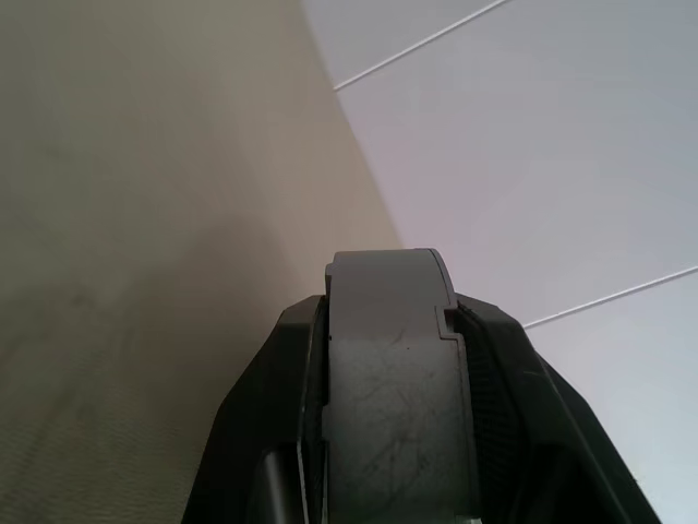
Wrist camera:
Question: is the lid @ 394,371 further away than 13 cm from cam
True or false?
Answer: false

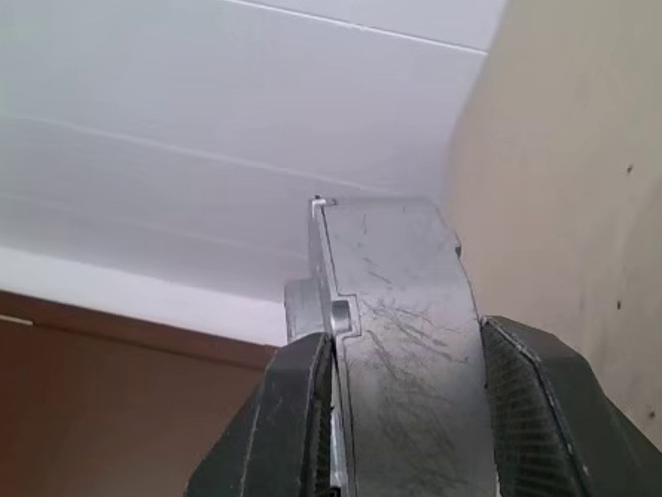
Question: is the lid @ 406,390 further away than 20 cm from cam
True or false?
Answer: false

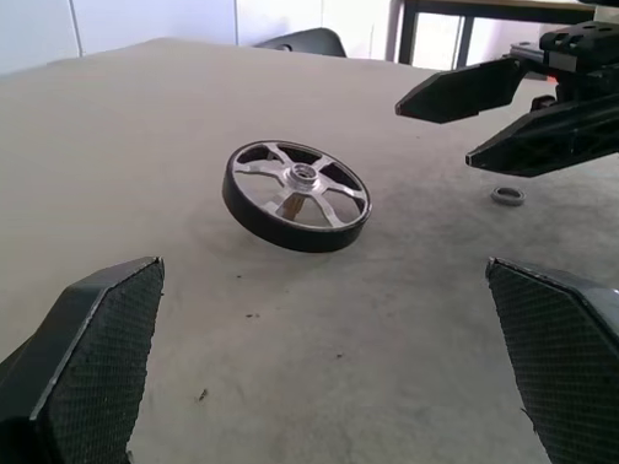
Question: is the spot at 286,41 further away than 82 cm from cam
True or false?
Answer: true

